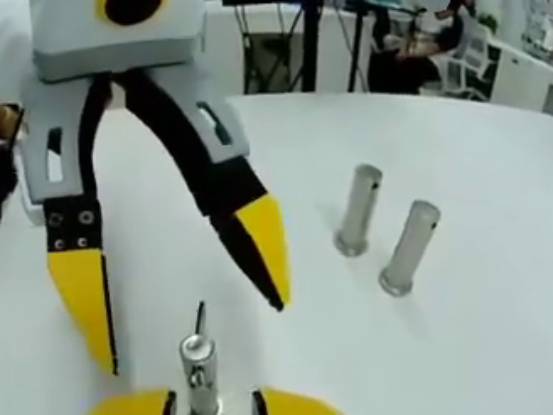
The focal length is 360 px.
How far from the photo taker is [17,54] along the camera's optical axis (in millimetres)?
163

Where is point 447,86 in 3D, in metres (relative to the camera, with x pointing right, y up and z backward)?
(1.179, 0.800, -2.121)

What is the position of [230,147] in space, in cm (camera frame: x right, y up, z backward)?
(-2.0, 2.7, -16.0)

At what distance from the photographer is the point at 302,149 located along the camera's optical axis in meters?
0.391

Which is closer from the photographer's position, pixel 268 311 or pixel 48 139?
pixel 48 139

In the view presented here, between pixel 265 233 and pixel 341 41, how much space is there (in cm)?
198.3

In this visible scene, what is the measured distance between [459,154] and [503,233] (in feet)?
0.524

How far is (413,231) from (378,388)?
0.092 meters

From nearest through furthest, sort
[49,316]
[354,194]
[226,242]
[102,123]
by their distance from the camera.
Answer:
[226,242]
[49,316]
[354,194]
[102,123]

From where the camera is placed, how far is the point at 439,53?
1.985 metres

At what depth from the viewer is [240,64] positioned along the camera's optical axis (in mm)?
1812

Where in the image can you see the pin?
(203, 375)

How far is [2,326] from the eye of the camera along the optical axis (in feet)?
0.562

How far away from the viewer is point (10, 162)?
613 millimetres

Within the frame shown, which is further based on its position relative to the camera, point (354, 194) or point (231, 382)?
point (354, 194)

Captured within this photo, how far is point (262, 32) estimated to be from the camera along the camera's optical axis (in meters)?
1.868

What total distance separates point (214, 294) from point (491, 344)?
194mm

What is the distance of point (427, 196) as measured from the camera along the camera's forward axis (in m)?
0.337
